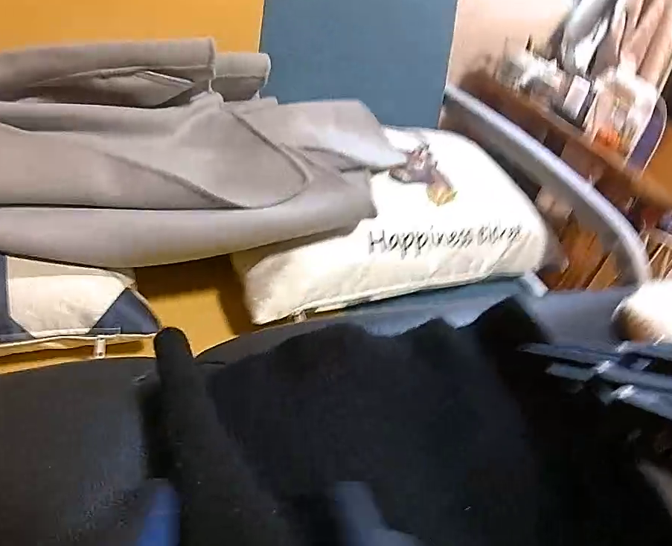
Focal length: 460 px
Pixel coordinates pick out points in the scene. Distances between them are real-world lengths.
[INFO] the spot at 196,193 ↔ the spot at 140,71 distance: 17.1 centimetres
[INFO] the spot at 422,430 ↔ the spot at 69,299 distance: 28.3 centimetres
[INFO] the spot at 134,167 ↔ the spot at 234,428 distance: 29.3 centimetres
